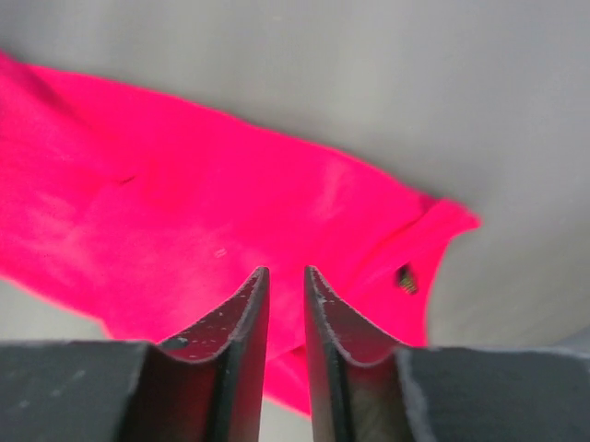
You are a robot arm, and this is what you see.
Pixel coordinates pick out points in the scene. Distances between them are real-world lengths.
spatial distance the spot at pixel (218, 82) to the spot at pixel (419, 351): 29 cm
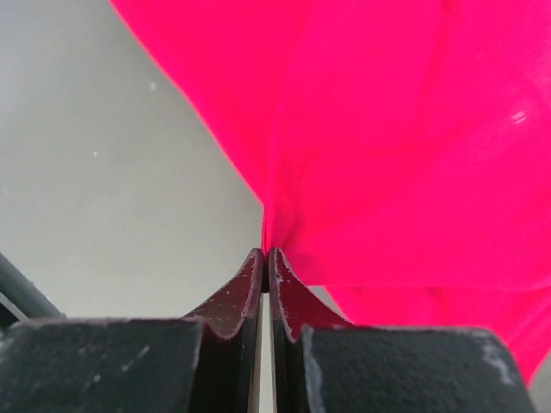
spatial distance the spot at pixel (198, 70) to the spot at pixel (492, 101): 15 cm
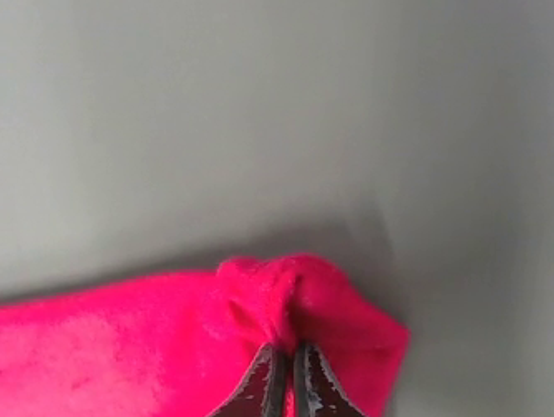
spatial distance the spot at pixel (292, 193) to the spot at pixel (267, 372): 4 cm
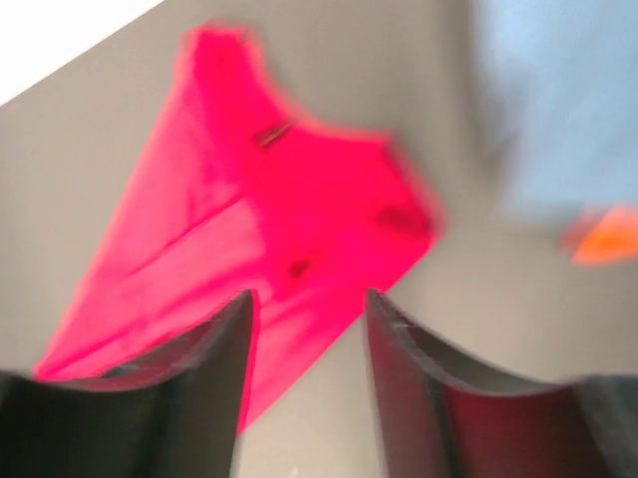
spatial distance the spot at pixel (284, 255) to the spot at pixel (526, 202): 16 cm
